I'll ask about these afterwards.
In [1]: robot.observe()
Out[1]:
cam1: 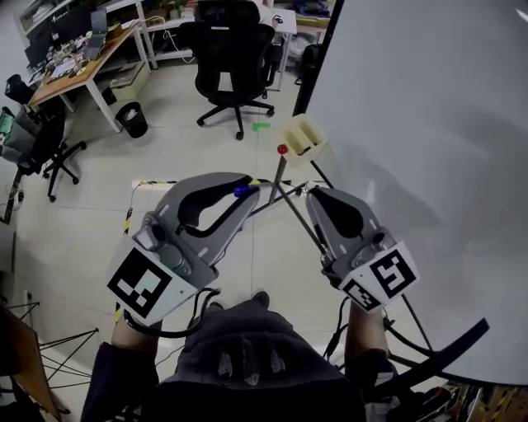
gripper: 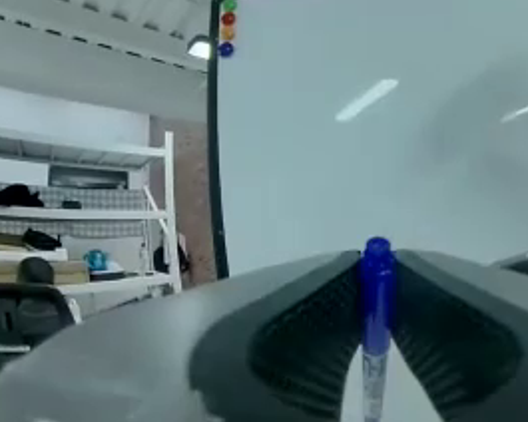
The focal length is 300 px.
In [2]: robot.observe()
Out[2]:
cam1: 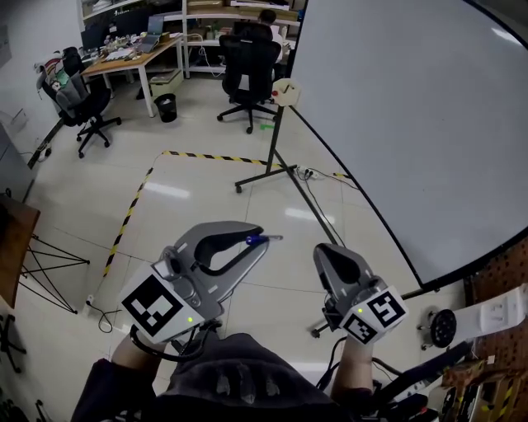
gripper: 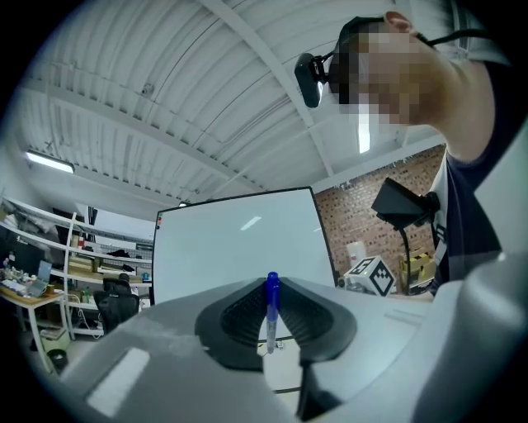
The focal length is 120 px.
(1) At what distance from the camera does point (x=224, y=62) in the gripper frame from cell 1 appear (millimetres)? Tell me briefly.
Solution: Point (x=224, y=62) in the gripper frame from cell 1 sits about 503 millimetres away.
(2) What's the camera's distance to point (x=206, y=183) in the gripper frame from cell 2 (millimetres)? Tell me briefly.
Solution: That's 2268 millimetres.
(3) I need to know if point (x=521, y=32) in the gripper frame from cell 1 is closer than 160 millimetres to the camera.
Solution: Nope.
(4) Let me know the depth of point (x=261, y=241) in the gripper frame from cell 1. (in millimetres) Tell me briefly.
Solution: Close to 480 millimetres.
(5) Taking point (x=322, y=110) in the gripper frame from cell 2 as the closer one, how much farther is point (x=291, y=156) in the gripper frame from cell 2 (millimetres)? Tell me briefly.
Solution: It's 765 millimetres farther away.
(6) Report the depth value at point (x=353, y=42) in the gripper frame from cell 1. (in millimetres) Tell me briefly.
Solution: The depth is 426 millimetres.
